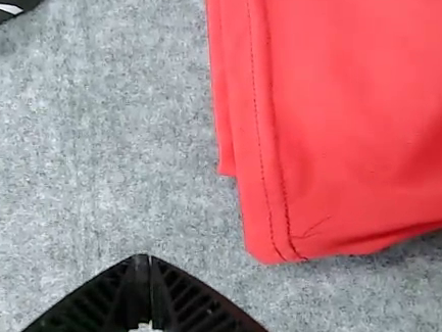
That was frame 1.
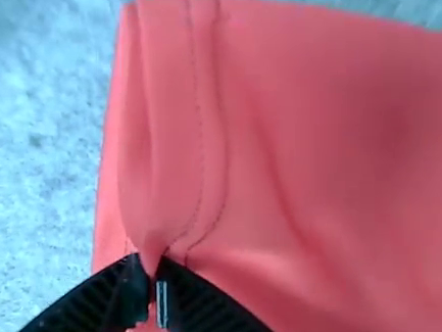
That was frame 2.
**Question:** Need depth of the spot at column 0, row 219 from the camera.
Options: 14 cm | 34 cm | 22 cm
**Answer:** 14 cm

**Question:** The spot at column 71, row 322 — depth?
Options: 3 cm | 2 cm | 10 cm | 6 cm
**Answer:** 10 cm

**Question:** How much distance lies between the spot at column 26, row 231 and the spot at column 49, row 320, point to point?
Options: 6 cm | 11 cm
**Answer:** 6 cm

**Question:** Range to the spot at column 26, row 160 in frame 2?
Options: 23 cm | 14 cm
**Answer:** 14 cm

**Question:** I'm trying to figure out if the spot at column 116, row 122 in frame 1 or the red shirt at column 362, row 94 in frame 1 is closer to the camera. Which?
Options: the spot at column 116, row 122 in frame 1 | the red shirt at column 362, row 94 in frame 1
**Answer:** the red shirt at column 362, row 94 in frame 1

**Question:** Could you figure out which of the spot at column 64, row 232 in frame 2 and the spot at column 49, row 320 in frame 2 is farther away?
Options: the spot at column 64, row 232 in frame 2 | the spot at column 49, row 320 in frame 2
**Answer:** the spot at column 64, row 232 in frame 2

